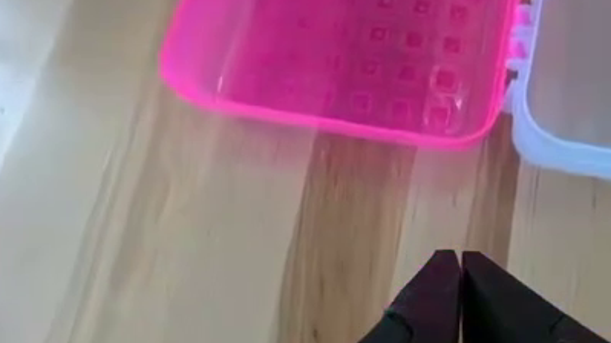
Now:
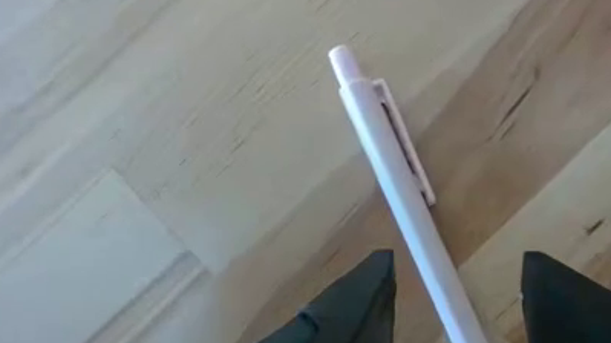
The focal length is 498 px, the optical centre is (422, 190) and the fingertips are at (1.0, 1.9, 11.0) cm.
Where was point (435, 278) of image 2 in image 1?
out of view
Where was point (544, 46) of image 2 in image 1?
[310, 311]
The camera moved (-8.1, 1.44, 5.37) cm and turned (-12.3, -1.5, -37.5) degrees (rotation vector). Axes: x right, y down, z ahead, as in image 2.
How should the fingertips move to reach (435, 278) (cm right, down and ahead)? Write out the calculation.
Match in image 1: out of view, so can't triangulate
Estimated depth ~ 13.7 cm
Right of the camera = (x - centre x) * depth / focal length = (435 - 422) * 13.7 / 498 = 0.4 cm
Down from the camera = (y - centre y) * depth / focal length = (278 - 190) * 13.7 / 498 = 2.4 cm
Offset = (right, down, depth) - fingertips = (0.4, 2.4, 13.7) - (1.0, 1.9, 11.0) = (-0.6, 0.5, 2.7) cm
Between the fingers? no
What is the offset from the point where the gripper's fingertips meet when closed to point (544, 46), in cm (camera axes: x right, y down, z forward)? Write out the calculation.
Match in image 1: (310, 311)
Lens distortion: small
Without the rotation = (310, 311) rotated by (12.3, 1.5, 37.5) degrees = (308, 122)
Shift in x = 308 - 544 = -236 px
Pixels from centre = 308 - 422 = -114 px
Depth = (focal length * move right - pixels from centre * move ahead) / shift = (498 * (-8.1) - (-114) * 5.37) / (-236) = (-4033.8 - (-612.18)) / (-236) = -3421.62 / (-236) = 14.5 cm
Right of the camera = (x - centre x) * depth / focal length = (544 - 422) * 14.5 / 498 = 3.6 cm
Down from the camera = (y - centre y) * depth / focal length = (46 - 190) * 14.5 / 498 = -4.2 cm
Offset = (right, down, depth) - fingertips = (3.6, -4.2, 14.5) - (1.0, 1.9, 11.0) = (2.6, -6.1, 3.5) cm
Between the fingers? no
